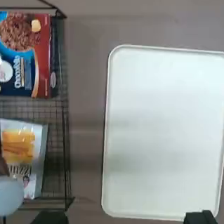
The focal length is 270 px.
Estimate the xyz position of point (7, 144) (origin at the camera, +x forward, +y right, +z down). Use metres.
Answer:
(0.580, -0.212, 0.067)

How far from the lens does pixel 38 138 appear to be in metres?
0.574

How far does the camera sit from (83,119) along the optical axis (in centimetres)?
61.2

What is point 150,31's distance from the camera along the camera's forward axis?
0.582 meters

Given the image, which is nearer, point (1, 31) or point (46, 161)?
point (1, 31)

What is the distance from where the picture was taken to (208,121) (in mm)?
581

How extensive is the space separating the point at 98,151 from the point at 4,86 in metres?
0.231

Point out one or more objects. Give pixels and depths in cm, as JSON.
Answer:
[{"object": "white tray", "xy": [162, 133], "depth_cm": 59.4}]

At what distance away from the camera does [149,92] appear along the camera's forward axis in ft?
1.938

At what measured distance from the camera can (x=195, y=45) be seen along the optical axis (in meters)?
0.573

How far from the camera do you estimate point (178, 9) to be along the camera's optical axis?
0.572 meters

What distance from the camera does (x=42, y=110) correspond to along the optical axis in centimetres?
61.9

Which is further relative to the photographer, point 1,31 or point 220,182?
point 220,182

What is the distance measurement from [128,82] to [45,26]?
195mm

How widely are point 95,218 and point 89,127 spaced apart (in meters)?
0.215

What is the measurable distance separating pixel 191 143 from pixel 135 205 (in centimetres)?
19.3

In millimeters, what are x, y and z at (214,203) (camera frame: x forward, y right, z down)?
(592, 237, 213)

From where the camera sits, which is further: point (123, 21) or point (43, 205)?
point (43, 205)
